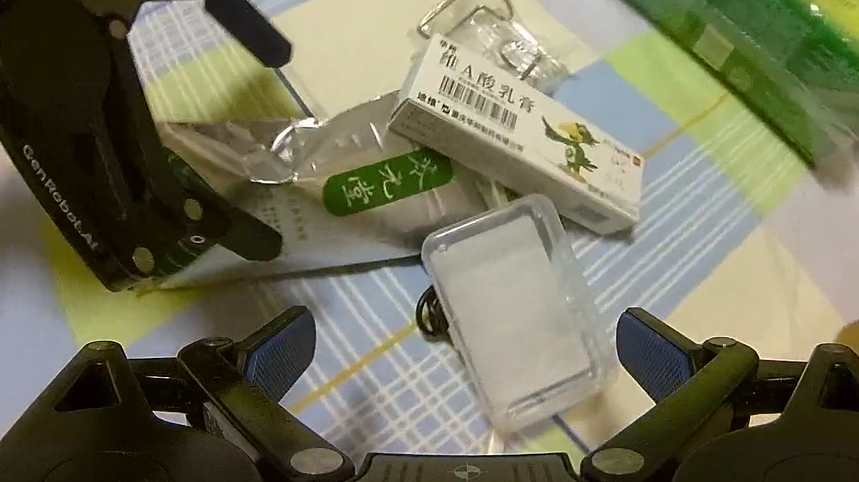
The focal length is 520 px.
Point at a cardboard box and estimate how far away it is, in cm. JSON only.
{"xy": [461, 107], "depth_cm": 19.1}
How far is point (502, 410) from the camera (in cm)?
19.4
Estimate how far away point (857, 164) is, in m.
0.30
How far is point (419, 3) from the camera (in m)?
0.30
